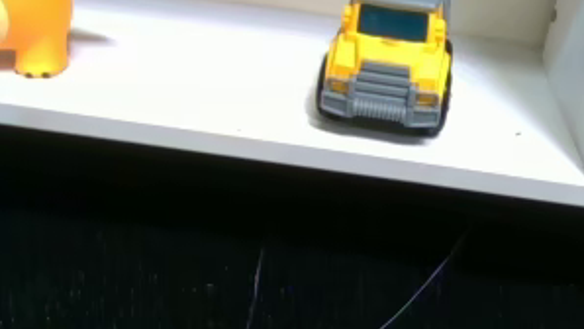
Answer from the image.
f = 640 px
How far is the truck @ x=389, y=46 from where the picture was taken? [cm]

30.8

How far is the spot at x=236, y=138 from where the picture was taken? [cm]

30.5

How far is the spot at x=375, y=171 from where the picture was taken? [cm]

30.2

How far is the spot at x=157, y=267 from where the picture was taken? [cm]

36.4

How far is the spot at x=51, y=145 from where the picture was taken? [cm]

47.7

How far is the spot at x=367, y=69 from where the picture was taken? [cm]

30.4

